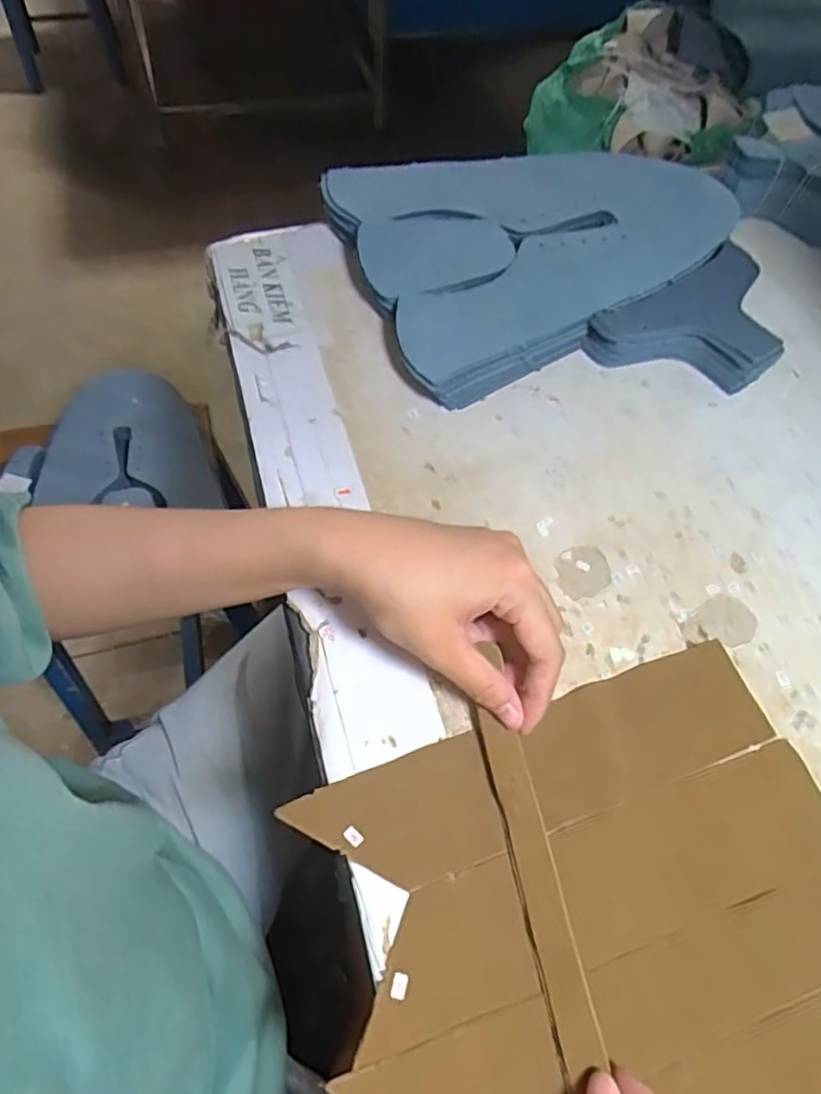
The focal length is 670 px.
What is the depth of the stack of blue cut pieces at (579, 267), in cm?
47.9
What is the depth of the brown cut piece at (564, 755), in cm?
31.4
